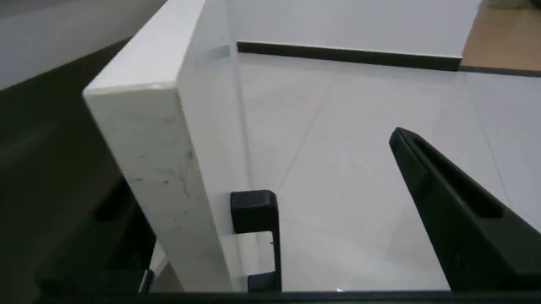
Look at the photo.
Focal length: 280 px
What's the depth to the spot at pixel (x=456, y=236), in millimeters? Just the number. 80
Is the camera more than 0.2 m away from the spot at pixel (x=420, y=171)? No
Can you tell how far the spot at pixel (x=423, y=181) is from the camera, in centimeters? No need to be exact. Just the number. 9
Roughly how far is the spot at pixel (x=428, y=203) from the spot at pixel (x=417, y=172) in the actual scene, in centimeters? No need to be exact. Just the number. 1
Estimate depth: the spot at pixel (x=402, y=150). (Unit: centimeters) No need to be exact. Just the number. 11
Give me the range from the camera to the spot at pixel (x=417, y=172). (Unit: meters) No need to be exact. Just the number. 0.10
